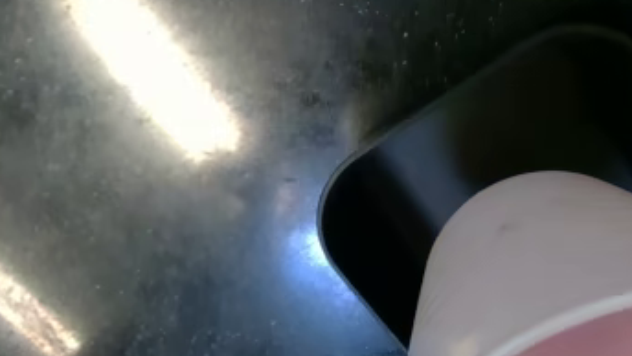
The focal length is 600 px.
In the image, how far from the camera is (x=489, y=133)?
0.562 ft

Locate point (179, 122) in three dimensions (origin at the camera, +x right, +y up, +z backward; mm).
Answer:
(-39, 16, -180)

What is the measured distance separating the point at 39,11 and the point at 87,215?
0.060 m

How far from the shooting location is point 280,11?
0.167 meters

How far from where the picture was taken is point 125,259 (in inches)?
7.75

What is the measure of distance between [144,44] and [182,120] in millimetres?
23

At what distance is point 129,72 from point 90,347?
97 mm

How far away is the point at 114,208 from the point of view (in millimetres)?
191

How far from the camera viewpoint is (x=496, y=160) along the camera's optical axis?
174 mm

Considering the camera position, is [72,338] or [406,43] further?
[72,338]

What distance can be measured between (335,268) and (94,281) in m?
0.079

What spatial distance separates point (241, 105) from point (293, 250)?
48 mm

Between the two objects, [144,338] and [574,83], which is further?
[144,338]

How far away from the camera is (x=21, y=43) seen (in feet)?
0.578

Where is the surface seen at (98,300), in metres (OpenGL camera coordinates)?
(-0.071, -0.041, -0.203)

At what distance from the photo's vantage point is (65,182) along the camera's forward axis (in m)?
0.189

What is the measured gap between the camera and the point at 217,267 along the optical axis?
0.640 feet

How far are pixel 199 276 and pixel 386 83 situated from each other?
8.7 centimetres

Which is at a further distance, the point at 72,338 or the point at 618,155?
the point at 72,338

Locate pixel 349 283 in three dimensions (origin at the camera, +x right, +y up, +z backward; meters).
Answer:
(0.011, -0.034, -0.192)

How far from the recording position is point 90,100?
180 mm
